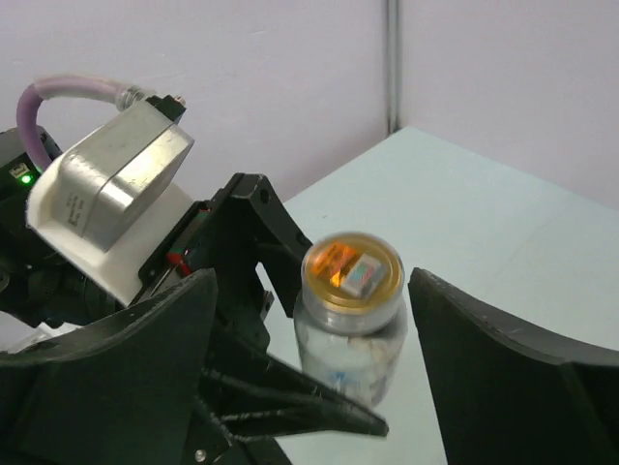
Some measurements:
### For this image, determine the depth of the point at <36, 161>. A rough figure will do. Don't use digits.
seventeen centimetres

### If you measured from the camera, would the point at <142, 148> or the point at <399, 226> be closer?
the point at <142, 148>

### For this image, determine the depth of the point at <548, 239>. A rough figure will do. Don't use digits.
sixty-five centimetres

### Quick one: the point at <472, 319> or the point at <140, 62>, which is farther out from the camera?
the point at <140, 62>

